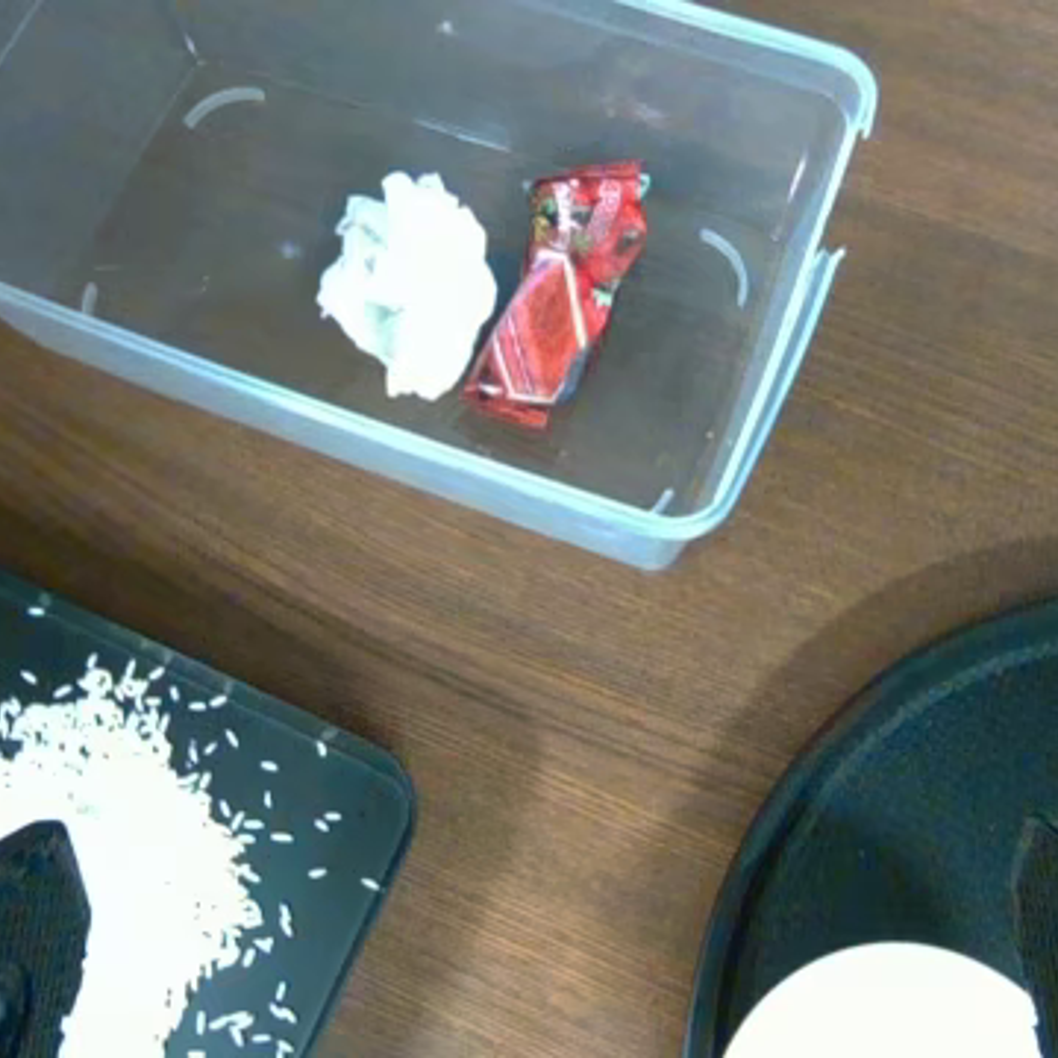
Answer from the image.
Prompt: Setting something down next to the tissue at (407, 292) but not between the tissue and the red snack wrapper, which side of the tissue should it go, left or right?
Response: left

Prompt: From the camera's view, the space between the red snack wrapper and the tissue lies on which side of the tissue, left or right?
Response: right

